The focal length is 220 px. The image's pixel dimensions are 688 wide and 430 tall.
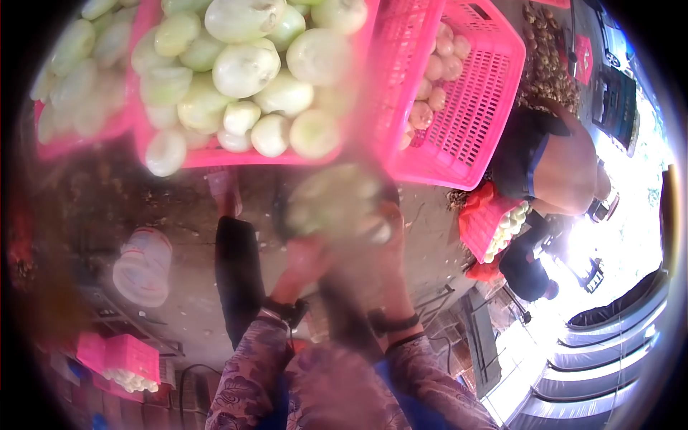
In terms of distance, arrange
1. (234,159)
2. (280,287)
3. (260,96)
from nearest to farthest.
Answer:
(260,96) < (234,159) < (280,287)

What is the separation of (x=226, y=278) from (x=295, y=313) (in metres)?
0.215

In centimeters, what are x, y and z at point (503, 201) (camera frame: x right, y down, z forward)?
(97.9, -10.6, 106.1)

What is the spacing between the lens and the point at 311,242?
1.462 feet

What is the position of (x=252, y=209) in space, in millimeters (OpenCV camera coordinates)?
(-356, -39, 839)

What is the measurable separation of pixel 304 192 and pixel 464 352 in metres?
2.957

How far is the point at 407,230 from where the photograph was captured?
49.37 inches

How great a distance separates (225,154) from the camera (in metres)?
0.323

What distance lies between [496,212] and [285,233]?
1202 mm

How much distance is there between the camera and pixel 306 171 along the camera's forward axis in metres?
0.513

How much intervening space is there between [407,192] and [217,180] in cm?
87.1

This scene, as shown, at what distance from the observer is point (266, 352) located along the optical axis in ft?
1.142

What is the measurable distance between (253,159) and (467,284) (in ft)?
9.018

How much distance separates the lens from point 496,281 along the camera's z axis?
2.258 metres

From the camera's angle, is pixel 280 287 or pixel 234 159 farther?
pixel 280 287

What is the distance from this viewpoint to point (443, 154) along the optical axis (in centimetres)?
65.2

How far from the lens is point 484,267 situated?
1.730 m

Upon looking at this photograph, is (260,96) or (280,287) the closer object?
(260,96)

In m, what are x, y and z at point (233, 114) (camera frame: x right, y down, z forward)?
(-0.142, -0.139, 0.242)

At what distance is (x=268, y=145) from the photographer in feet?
0.991

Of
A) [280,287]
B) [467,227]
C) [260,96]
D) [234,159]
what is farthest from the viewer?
[467,227]

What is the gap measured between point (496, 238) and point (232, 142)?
1538 mm
